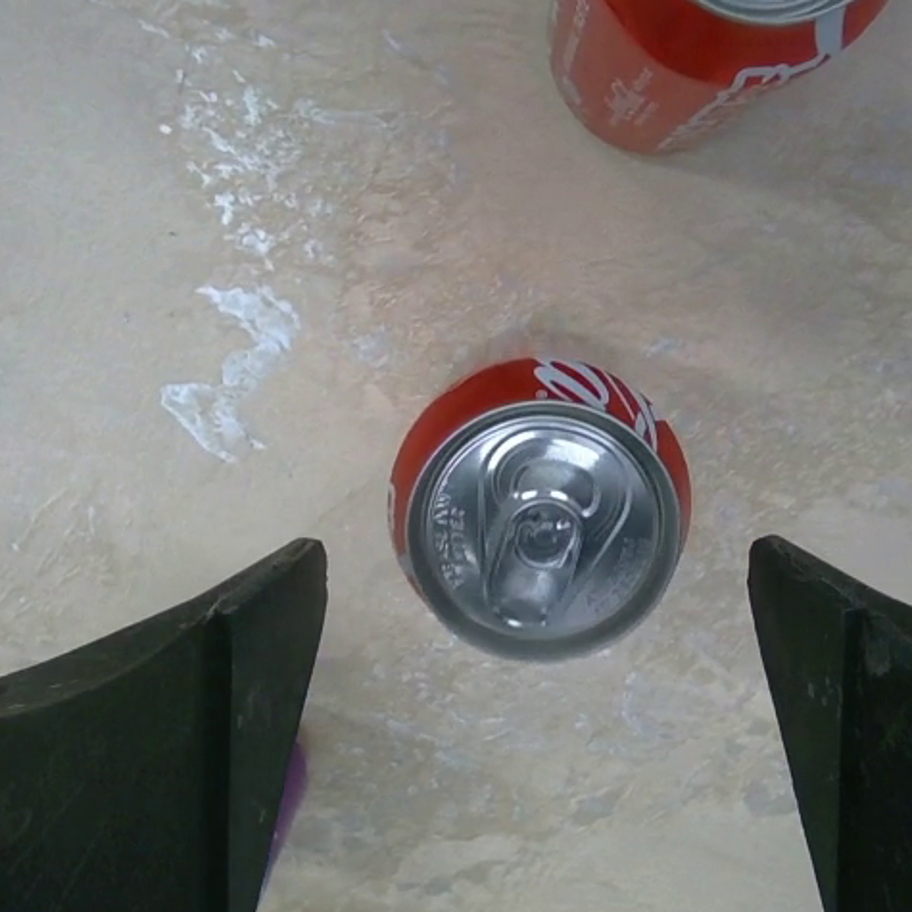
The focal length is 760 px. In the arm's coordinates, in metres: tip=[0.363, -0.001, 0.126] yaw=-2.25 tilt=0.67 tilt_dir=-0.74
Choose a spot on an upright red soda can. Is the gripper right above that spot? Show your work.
Upright red soda can: pixel (538, 507)
Where the gripper would land: (536, 551)
Gap right in the image ≈ 0.000 m
Gap up in the image ≈ 0.009 m
Image right, in the arm's axes = (cos(yaw), sin(yaw)) = (cos(-2.25), sin(-2.25)) = (-0.628, -0.778)
Image up, in the arm's axes = (-sin(yaw), cos(yaw)) = (0.778, -0.628)
Move = gap right × image right + gap up × image up = 0.000 × (-0.628, -0.778) + 0.009 × (0.778, -0.628) = (0.007, -0.006) m
Goal = tip + move = (0.363, -0.001) + (0.007, -0.006) = (0.370, -0.007) m
Distance to move = √(0.007² + (-0.006)²) = 0.009 m
Lined up (within 0.02 m)? 0.009 < 0.02, so yes
